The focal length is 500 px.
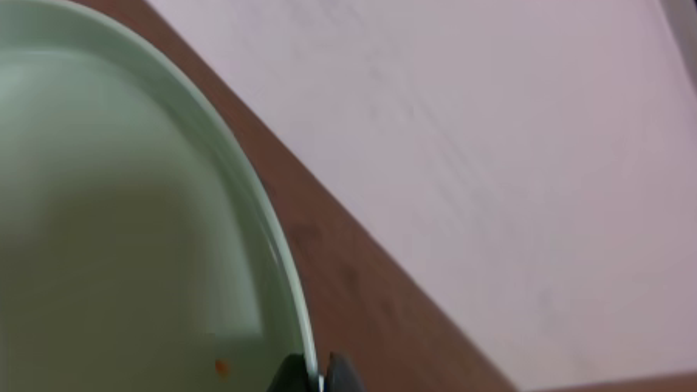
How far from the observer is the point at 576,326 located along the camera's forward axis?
2.314 ft

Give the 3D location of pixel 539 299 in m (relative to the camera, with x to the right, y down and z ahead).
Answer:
(0.250, 0.137, 0.674)

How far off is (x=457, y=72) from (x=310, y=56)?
134 millimetres

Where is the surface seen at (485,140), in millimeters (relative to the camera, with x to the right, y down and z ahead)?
(134, -55, 509)

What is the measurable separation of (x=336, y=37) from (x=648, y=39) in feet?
0.829

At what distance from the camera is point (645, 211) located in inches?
21.77

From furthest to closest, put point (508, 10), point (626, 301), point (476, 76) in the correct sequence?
point (626, 301)
point (476, 76)
point (508, 10)

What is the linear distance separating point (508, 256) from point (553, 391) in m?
0.345

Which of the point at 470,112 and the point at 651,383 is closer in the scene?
the point at 470,112

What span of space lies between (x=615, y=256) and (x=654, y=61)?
0.832 feet

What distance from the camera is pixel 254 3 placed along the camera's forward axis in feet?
1.444

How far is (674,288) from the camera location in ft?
2.071

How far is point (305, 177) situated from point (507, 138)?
0.219m

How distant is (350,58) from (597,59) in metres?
0.208

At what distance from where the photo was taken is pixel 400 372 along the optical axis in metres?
0.595

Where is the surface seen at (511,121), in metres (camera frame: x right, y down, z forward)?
(0.154, -0.070, 0.491)

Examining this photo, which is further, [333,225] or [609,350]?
[609,350]

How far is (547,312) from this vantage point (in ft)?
2.268

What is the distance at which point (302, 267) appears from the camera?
0.520 meters

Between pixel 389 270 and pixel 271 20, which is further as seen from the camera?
pixel 389 270

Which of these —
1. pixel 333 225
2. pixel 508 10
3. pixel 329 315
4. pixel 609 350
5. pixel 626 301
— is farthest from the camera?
pixel 609 350

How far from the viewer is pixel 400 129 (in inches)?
20.12

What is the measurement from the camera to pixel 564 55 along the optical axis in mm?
441
